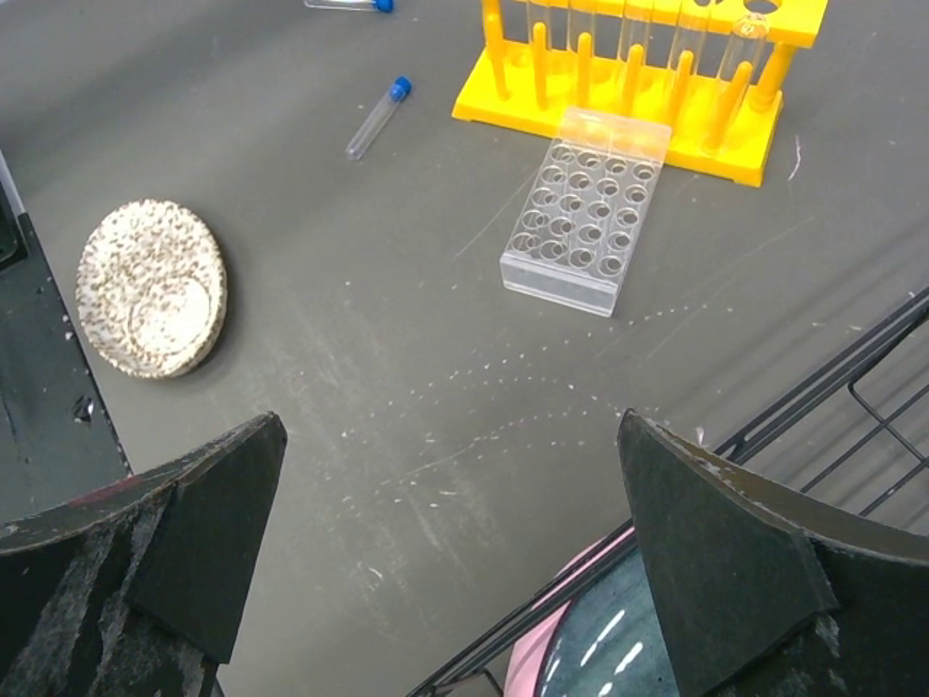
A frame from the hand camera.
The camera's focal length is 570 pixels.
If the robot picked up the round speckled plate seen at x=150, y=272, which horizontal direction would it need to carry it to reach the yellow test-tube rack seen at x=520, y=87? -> Right
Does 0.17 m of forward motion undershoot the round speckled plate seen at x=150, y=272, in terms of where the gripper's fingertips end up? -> Yes
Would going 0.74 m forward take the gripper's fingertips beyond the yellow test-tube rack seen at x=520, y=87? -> Yes
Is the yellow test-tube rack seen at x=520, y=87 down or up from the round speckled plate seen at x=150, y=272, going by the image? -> Up
